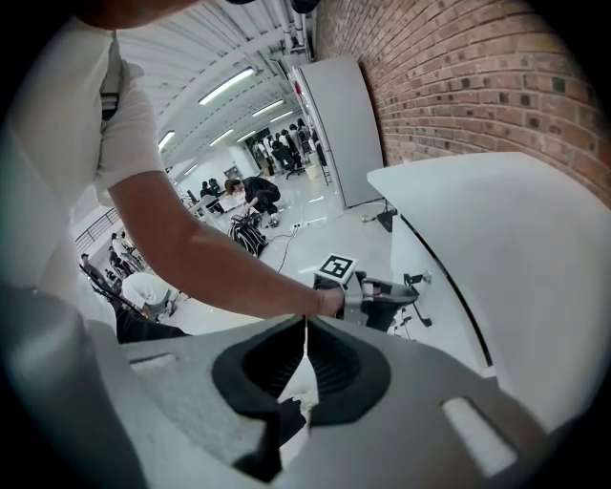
Seen from the camera, point column 318, row 287 lies at a depth of 0.28m.
Seen from the camera, point column 363, row 172 lies at a depth of 1.35m.
Seen from the camera, point column 430, row 167 lies at a depth of 0.20m.
Seen from the camera, point column 368, row 157 lies at a depth of 1.25m.
